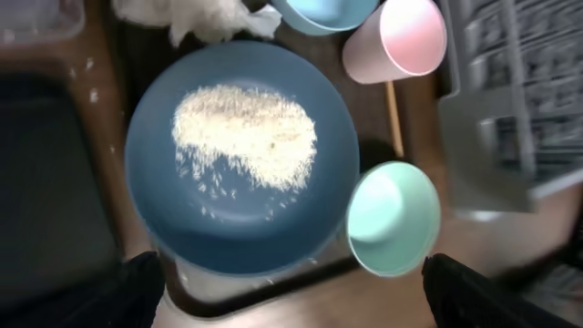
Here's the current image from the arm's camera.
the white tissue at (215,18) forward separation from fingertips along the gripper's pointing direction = 8.7 in.
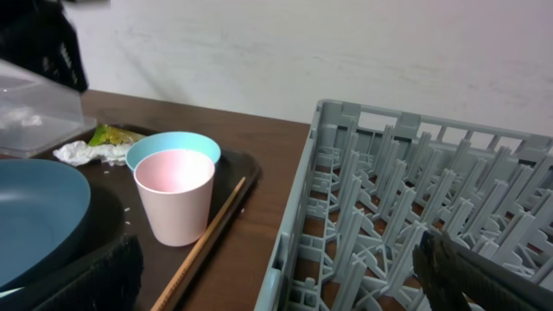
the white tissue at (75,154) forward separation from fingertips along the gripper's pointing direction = 11.4 in.
